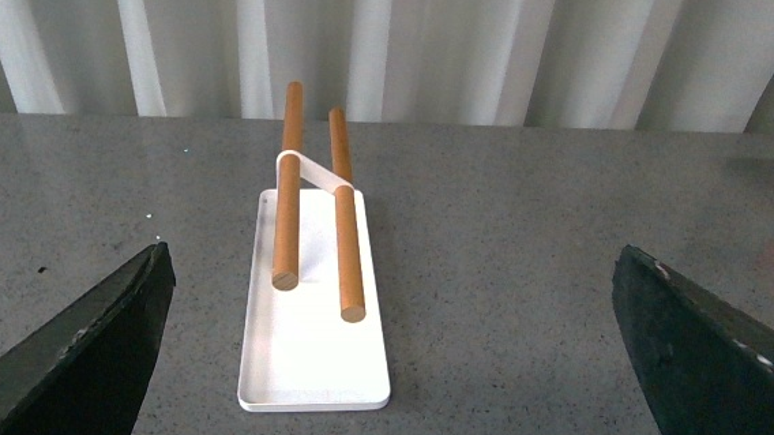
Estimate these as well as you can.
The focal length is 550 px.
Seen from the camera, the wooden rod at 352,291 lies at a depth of 32.0 centimeters.
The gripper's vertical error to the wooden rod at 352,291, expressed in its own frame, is 16.0 centimeters down.
